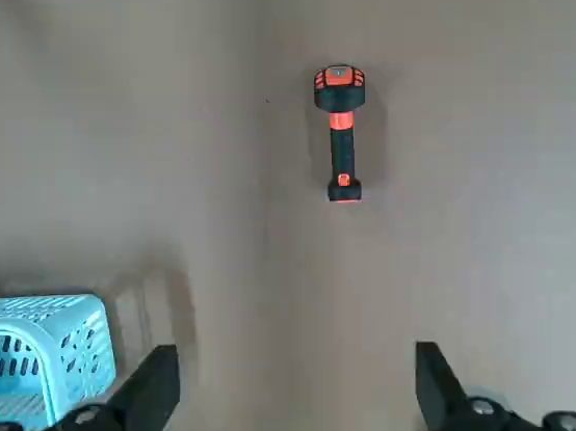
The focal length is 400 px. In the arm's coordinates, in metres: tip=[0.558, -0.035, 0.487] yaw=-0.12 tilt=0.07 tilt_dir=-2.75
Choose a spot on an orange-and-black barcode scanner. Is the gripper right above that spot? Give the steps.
Orange-and-black barcode scanner: pixel (340, 82)
Where the gripper would land: (336, 198)
Offset right in the picture ~ 0.006 m
Offset up in the picture ~ 0.156 m
Picture right, in the arm's axes = (cos(yaw), sin(yaw)) = (cos(-0.12), sin(-0.12)) = (0.993, -0.120)
Picture up, in the arm's axes = (-sin(yaw), cos(yaw)) = (0.120, 0.993)
Move = offset right * picture right + offset up * picture up = 0.006 * (0.993, -0.120) + 0.156 * (0.120, 0.993) = (0.025, 0.154) m
Target = tip + move = (0.558, -0.035) + (0.025, 0.154) = (0.583, 0.119) m
Distance to move = sqrt(0.025**2 + 0.154**2) = 0.156 m
Lined up (within 0.02 m)? 0.156 >= 0.02, so no
